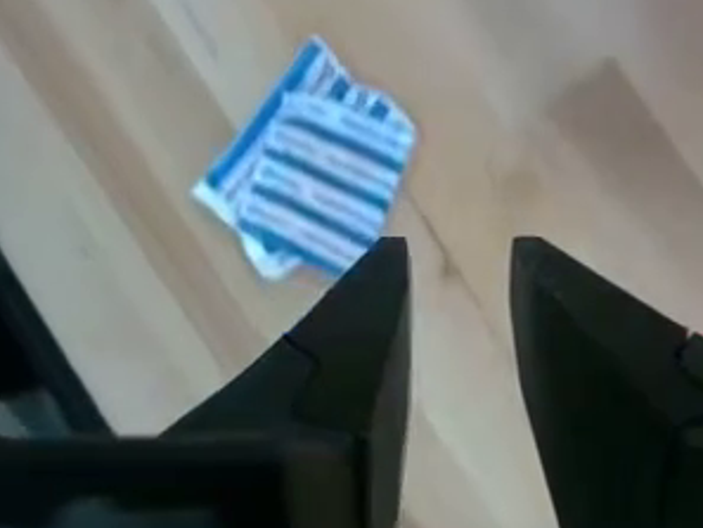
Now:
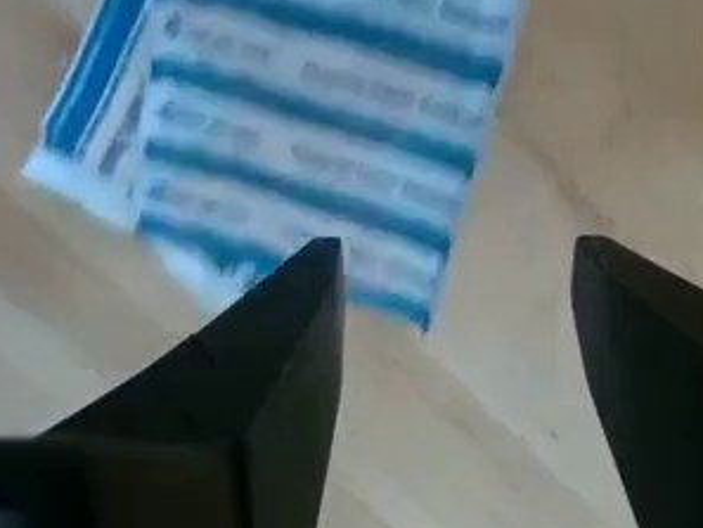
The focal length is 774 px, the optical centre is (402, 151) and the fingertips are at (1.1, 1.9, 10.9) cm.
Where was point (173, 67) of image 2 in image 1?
[273, 151]
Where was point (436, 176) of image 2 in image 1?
[372, 212]
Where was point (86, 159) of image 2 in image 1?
[222, 190]
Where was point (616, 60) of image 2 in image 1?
[450, 170]
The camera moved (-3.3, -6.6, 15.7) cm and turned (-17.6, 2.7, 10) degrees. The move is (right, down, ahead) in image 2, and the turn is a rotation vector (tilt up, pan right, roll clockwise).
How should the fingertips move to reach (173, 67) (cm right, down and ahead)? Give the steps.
Match in image 1: (273, 151)
Lens distortion: small
With the camera's turn undone = (273, 151) rotated by (17.6, -2.7, -10) degrees = (209, -67)
Disparity in y = -67 - 67 = -134 px
Pixels from centre = -67 - 151 = -218 px
Depth = (focal length * move down - pixels from centre * move ahead) / disparity = (774 * (-6.6) - (-218) * 15.7) / (-134) = (-5108.4 - (-3422.6)) / (-134) = -1685.8 / (-134) = 12.6 cm
Right of the camera = (x - centre x) * depth / focal length = (173 - 402) * 12.6 / 774 = -3.7 cm
Down from the camera = (y - centre y) * depth / focal length = (67 - 151) * 12.6 / 774 = -1.4 cm
Offset = (right, down, depth) - fingertips = (-3.7, -1.4, 12.6) - (1.1, 1.9, 10.9) = (-4.8, -3.3, 1.7) cm
Between the fingers? no
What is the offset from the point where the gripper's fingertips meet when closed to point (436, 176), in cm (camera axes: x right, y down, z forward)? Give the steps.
Match in image 1: (372, 212)
Lens distortion: small
With the camera's turn undone = (372, 212) rotated by (17.6, -2.7, -10) degrees = (324, -20)
Disparity in y = -20 - 176 = -196 px
Pixels from centre = -20 - 151 = -171 px
Depth = (focal length * move down - pixels from centre * move ahead) / disparity = (774 * (-6.6) - (-171) * 15.7) / (-196) = (-5108.4 - (-2684.7)) / (-196) = -2423.7 / (-196) = 12.4 cm
Right of the camera = (x - centre x) * depth / focal length = (436 - 402) * 12.4 / 774 = 0.5 cm
Down from the camera = (y - centre y) * depth / focal length = (176 - 151) * 12.4 / 774 = 0.4 cm
Offset = (right, down, depth) - fingertips = (0.5, 0.4, 12.4) - (1.1, 1.9, 10.9) = (-0.6, -1.5, 1.5) cm
Between the fingers? no
